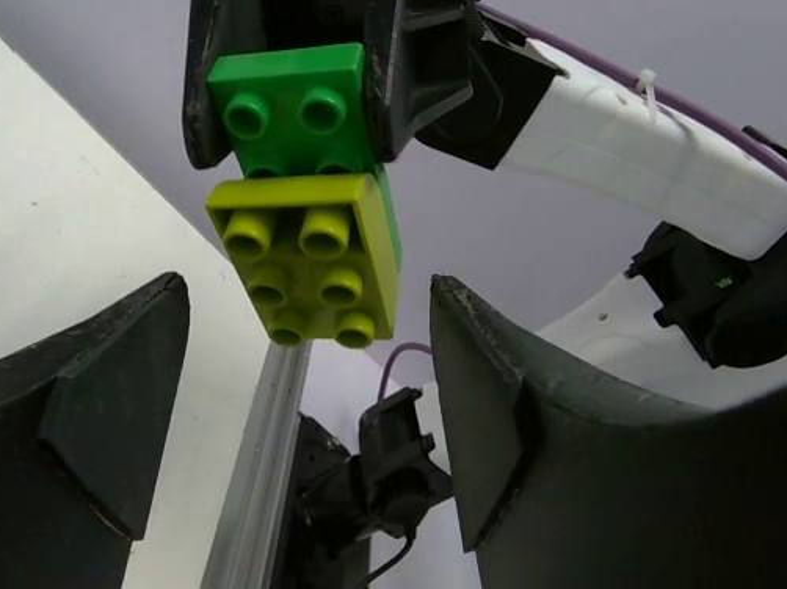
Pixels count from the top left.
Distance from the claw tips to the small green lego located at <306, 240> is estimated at 2.9 centimetres.
